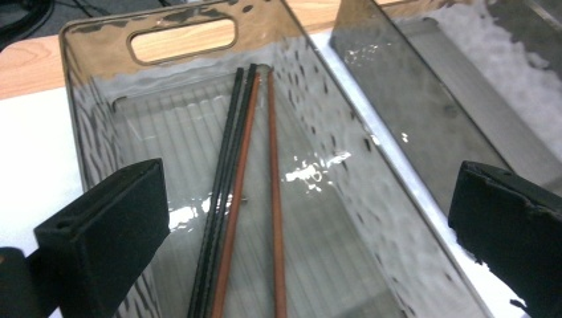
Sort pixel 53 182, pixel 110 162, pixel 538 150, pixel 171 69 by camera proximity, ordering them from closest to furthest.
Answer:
pixel 110 162
pixel 53 182
pixel 171 69
pixel 538 150

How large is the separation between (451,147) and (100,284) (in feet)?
0.721

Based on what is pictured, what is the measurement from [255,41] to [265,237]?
172 millimetres

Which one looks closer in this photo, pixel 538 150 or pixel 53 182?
pixel 53 182

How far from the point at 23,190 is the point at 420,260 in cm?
27.3

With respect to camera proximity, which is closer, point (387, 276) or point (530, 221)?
point (530, 221)

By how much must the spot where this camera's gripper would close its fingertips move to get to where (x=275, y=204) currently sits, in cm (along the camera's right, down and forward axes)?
(-1.4, 2.7, 10.4)

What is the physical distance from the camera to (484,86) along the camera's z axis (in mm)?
310

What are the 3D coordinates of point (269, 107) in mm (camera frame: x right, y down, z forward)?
(-10, -47, 261)

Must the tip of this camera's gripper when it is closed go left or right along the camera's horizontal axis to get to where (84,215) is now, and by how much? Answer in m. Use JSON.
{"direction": "left", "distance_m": 0.050}

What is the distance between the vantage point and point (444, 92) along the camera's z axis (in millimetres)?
196

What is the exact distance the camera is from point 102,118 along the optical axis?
204mm

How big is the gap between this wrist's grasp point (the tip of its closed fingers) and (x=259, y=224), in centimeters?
11.1

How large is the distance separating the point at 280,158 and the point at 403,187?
108mm

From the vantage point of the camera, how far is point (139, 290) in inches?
6.14

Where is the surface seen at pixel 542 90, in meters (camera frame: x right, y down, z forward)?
(0.250, -0.066, 0.273)

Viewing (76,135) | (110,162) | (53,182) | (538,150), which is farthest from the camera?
(538,150)

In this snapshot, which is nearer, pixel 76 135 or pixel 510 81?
pixel 76 135

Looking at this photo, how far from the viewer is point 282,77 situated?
266 millimetres

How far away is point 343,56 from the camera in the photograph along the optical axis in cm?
29.6

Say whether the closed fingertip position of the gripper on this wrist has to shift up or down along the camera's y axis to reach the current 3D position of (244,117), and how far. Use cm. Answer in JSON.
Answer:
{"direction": "up", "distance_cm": 4.4}

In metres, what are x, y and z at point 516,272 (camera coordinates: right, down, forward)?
(0.056, 0.027, 0.068)

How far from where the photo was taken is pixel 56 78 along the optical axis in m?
0.275

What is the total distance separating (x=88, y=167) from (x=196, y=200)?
83 millimetres

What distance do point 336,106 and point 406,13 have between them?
21.9cm

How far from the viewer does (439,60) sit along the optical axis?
32.1 cm

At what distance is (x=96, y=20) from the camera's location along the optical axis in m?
0.187
